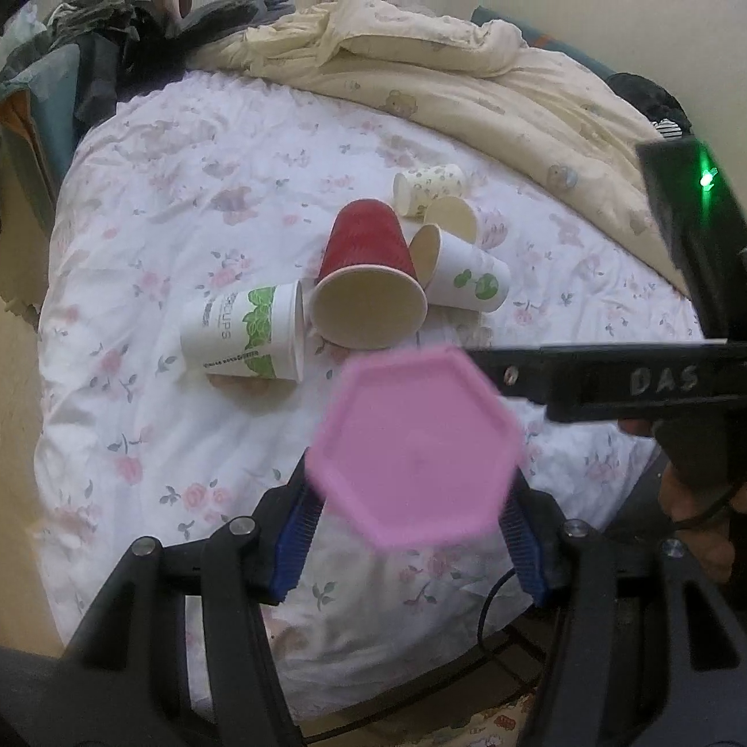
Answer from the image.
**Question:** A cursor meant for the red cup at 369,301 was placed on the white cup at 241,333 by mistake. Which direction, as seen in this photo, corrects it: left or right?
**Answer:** right

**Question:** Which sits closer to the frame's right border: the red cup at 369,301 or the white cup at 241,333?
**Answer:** the red cup

